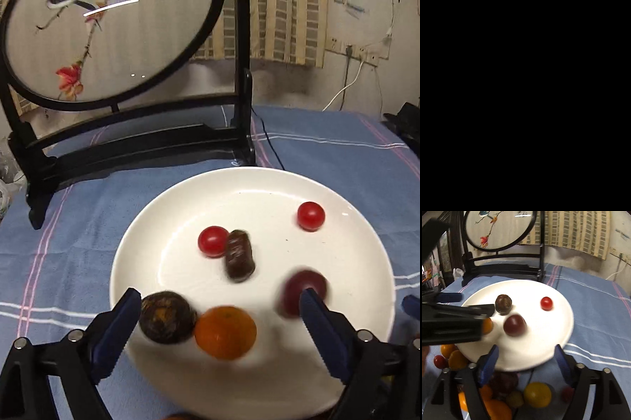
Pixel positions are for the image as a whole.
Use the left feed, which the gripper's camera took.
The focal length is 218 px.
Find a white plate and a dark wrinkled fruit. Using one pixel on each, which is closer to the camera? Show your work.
White plate: at (357, 227), depth ≈ 20.1 cm
Dark wrinkled fruit: at (239, 258), depth ≈ 17.0 cm
Comparison: 17.0 < 20.1
Closer to the camera: dark wrinkled fruit
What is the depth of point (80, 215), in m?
0.255
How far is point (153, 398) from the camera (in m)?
0.131
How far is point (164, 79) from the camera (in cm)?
21.3
